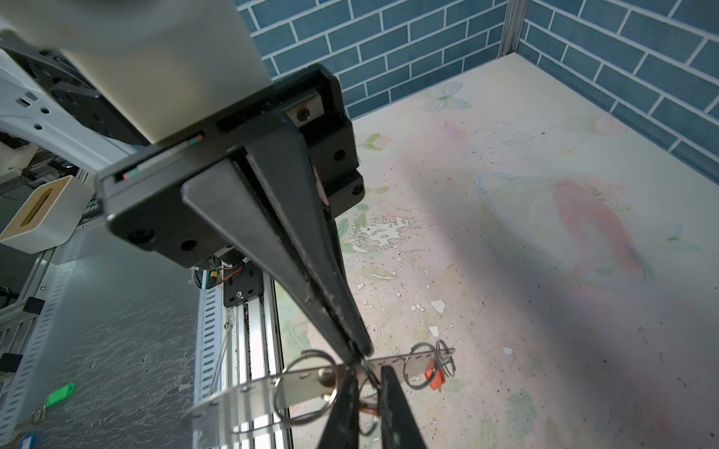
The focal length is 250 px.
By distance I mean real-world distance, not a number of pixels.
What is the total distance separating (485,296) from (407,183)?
24.3cm

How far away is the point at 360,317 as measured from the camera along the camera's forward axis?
79 millimetres

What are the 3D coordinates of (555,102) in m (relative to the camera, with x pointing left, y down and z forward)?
(-0.401, -0.264, 0.535)

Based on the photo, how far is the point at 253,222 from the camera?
0.247 ft

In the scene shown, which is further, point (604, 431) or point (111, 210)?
point (604, 431)

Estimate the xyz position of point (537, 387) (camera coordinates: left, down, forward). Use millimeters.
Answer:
(-209, 173, 309)

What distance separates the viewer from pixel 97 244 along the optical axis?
602mm

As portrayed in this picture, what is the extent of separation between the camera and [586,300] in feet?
1.13

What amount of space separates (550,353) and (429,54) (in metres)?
0.66

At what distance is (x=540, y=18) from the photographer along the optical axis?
1.928 feet

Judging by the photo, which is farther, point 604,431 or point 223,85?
point 604,431

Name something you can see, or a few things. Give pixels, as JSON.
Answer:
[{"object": "keyring", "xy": [60, 394]}]

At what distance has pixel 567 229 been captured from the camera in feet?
1.30

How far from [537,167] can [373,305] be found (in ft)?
1.25

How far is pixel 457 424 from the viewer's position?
30.6 cm

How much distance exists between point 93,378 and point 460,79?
3.118 ft

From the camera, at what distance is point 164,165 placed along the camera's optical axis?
0.08 m

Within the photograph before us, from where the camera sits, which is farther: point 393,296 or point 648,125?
point 648,125
